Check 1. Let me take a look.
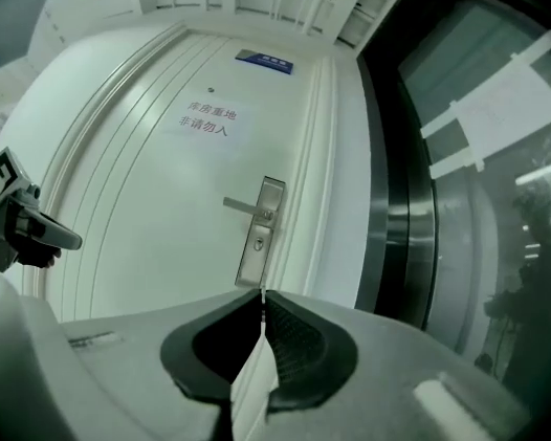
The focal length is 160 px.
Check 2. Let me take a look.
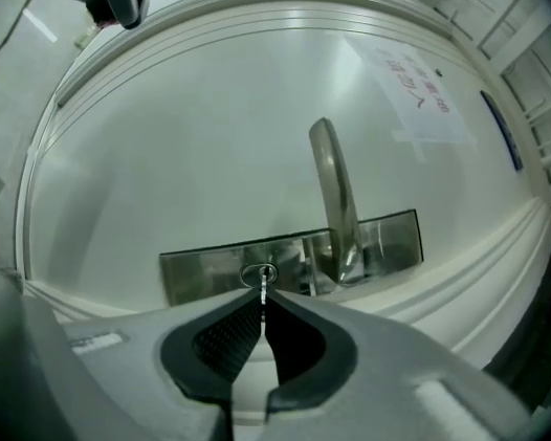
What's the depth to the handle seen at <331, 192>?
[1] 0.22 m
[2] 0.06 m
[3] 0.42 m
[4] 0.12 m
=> 4
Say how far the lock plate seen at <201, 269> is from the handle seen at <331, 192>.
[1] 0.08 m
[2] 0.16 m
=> 2
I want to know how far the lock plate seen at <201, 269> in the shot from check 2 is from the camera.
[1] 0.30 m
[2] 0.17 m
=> 2
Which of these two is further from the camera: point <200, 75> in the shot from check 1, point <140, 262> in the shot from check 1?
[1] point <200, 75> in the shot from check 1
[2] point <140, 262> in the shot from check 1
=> 1
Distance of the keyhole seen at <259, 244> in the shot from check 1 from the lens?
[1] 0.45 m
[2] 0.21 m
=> 1
